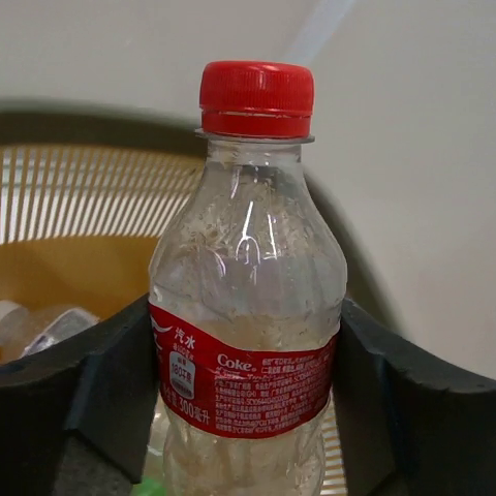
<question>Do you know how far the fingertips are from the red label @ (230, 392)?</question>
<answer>0.053 m from the fingertips.</answer>
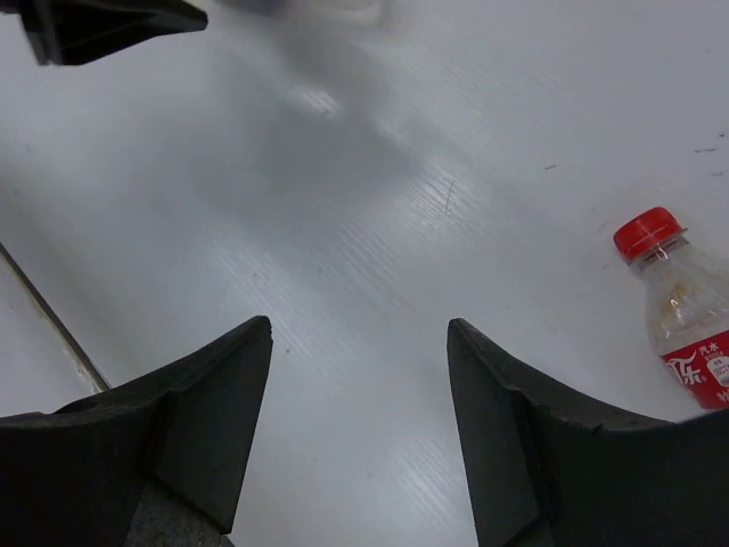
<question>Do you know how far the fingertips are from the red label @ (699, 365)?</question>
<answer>0.170 m from the fingertips.</answer>
